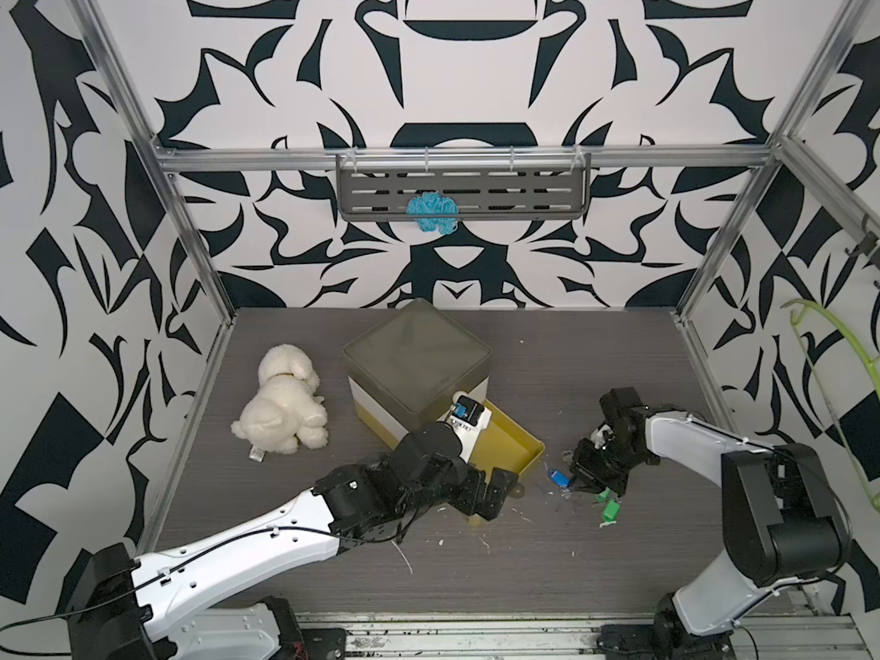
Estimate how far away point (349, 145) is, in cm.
94.3
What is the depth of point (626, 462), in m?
0.784
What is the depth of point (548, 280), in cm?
121.5
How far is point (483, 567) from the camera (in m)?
0.843
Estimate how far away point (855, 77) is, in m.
0.785
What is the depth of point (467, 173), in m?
0.957
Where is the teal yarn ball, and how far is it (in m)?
(429, 202), 0.927 m
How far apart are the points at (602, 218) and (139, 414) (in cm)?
103.9
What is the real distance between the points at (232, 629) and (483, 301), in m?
0.904
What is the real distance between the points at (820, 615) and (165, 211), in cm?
145.5
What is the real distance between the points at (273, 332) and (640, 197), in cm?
90.0
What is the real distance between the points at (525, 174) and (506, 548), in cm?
71.4
